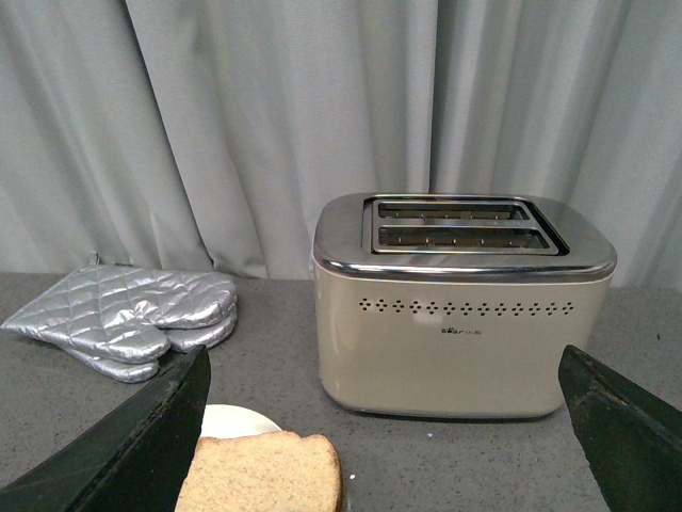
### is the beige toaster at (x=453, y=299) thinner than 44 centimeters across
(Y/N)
Y

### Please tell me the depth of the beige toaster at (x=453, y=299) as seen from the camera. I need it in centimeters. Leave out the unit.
32.8

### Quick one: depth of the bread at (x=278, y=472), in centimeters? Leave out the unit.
34.5

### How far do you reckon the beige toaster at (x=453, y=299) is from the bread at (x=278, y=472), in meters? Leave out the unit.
0.199

